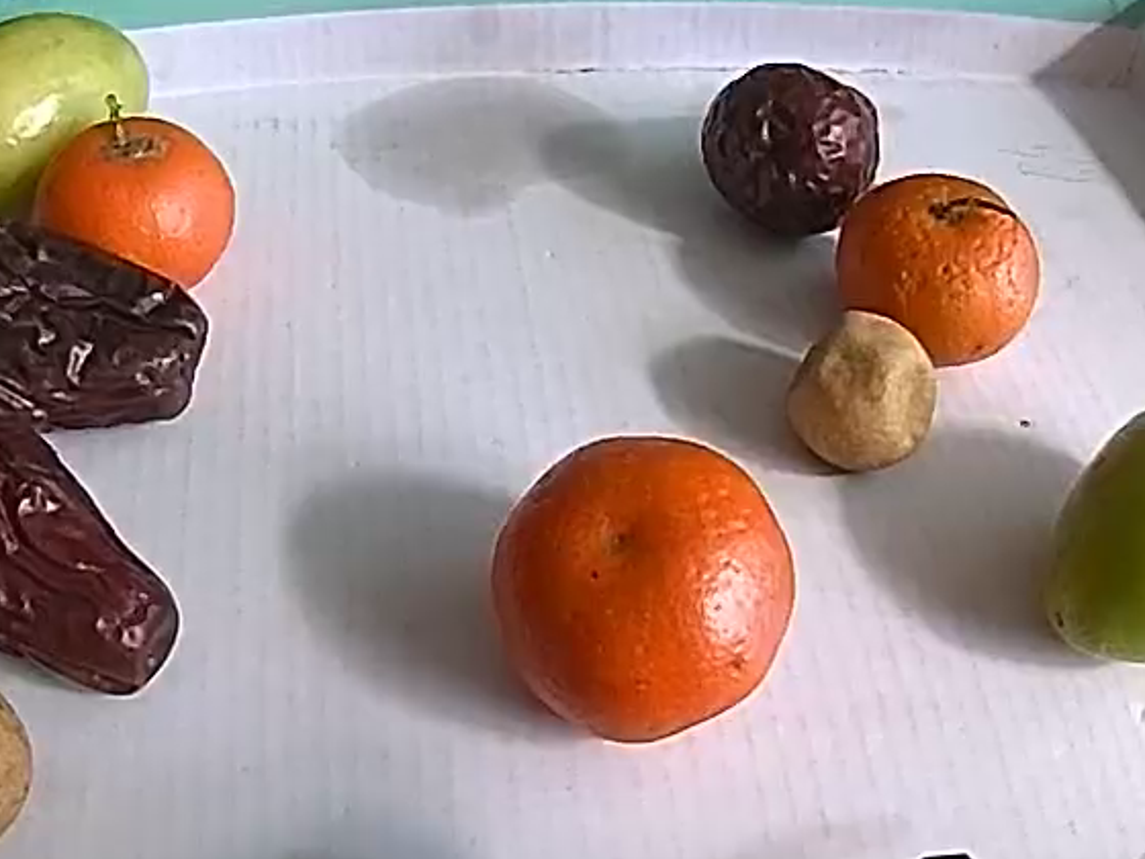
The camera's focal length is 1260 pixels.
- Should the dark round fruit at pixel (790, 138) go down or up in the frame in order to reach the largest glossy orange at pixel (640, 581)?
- Down.
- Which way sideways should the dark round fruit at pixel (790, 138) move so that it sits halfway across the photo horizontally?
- Left.
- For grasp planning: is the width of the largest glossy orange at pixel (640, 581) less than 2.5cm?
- Nope.
